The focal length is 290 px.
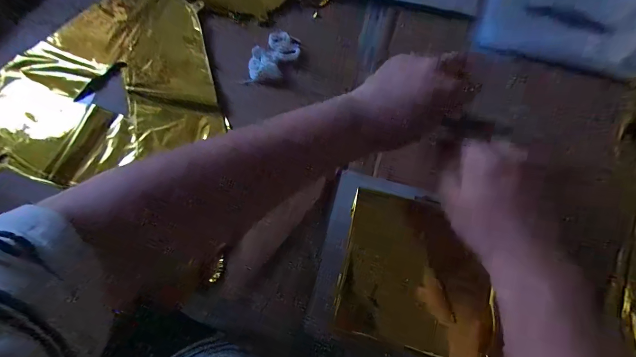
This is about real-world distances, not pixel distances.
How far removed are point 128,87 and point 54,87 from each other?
0.117 m

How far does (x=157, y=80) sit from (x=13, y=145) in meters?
0.177

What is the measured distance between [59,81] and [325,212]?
387 millimetres

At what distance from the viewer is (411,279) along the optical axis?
28.8 centimetres

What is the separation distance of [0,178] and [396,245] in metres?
0.461

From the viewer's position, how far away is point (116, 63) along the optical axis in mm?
374

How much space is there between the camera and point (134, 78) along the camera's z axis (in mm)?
364

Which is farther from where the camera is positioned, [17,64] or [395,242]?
[17,64]

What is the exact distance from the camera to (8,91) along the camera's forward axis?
354mm

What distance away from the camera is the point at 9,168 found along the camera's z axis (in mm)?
340

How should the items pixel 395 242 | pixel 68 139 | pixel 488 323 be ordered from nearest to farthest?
pixel 488 323 → pixel 395 242 → pixel 68 139

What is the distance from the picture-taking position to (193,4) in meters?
0.405

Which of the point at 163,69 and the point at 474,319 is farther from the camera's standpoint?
the point at 163,69

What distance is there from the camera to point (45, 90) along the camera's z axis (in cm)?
38.1

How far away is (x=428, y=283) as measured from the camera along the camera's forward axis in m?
0.280

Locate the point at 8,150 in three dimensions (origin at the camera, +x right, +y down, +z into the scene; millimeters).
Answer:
(-364, -33, 339)

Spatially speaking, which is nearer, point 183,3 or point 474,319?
point 474,319

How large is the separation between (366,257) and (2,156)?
43.2cm

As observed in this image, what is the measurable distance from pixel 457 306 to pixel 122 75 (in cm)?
46.0

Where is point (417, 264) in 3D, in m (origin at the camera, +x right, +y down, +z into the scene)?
(0.099, 0.086, 0.287)

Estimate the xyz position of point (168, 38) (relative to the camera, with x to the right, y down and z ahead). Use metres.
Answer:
(-0.208, -0.196, 0.403)

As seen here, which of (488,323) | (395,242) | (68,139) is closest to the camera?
(488,323)

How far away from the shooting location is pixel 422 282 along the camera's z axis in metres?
0.282
